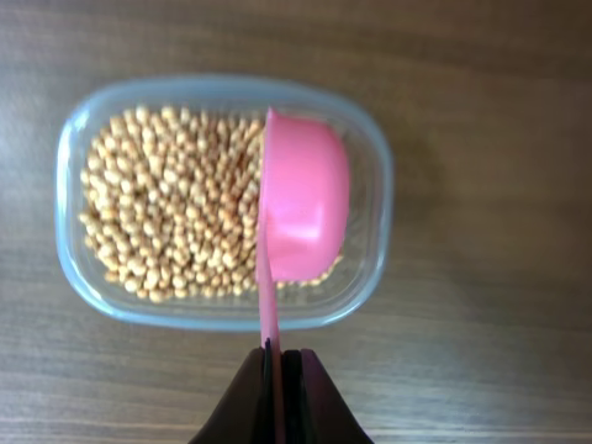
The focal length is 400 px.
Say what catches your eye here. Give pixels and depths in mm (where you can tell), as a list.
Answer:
- clear plastic container [78,278]
- pink scoop [304,196]: 138 mm

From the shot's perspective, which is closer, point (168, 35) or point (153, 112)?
point (153, 112)

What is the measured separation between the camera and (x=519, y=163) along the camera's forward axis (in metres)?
0.277

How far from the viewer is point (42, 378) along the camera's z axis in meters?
0.263

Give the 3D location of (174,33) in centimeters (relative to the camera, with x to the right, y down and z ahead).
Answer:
(-7.6, -11.8, 24.6)

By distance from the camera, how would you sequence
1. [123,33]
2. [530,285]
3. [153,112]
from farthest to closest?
[530,285]
[123,33]
[153,112]

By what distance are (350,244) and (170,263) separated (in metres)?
0.097

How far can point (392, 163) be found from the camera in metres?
0.268

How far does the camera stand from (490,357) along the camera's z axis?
0.292 meters

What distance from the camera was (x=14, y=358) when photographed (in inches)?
10.22

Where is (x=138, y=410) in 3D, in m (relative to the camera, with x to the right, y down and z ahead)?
(-0.109, 0.130, 0.272)

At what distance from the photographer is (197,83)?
18.3 centimetres

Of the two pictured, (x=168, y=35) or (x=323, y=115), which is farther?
(x=168, y=35)

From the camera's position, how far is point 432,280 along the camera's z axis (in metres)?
0.281

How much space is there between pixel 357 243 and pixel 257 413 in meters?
0.159

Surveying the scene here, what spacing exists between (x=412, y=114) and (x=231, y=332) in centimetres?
19.0

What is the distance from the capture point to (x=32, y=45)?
0.239m

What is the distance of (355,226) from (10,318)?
0.764ft
